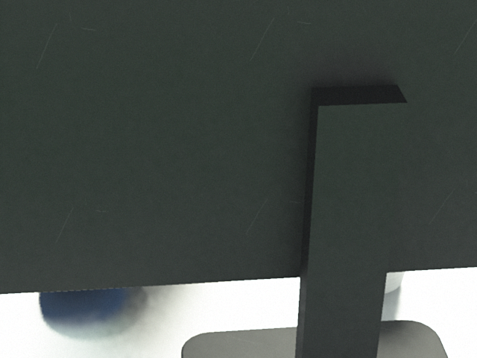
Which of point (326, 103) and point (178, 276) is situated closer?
point (326, 103)

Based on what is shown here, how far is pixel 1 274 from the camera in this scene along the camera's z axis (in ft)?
2.106

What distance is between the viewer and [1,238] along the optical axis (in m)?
0.627

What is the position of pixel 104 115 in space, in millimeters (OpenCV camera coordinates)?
(-83, -40, 587)

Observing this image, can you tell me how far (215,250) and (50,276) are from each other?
0.114 meters

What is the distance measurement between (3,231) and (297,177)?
0.197 m

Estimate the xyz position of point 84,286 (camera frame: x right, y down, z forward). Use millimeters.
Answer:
(-106, 74, 655)

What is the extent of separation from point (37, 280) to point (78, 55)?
170mm

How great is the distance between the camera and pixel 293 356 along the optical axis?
0.778 metres

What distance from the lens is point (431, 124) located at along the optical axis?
2.026 feet

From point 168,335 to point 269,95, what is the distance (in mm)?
299

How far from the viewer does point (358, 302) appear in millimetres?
655

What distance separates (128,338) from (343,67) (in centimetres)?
34.0

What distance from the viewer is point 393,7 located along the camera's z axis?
0.571 m

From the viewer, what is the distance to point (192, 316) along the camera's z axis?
834 mm

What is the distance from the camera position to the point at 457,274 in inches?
35.13

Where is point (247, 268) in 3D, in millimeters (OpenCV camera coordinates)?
(6, 62, 662)

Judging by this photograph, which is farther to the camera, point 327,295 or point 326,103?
point 327,295

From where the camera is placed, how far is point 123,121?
591 millimetres

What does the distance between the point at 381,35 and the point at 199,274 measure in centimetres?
20.9

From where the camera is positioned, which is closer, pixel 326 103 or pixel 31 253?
pixel 326 103
